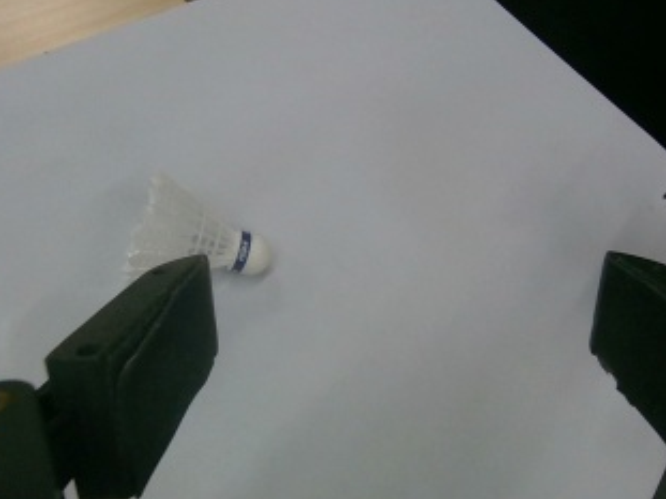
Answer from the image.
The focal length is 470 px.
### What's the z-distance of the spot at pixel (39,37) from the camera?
35.3 cm

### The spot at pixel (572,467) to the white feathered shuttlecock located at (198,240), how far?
27.5 cm

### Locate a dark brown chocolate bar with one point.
no dark brown chocolate bar visible

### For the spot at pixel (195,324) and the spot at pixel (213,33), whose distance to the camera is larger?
the spot at pixel (213,33)

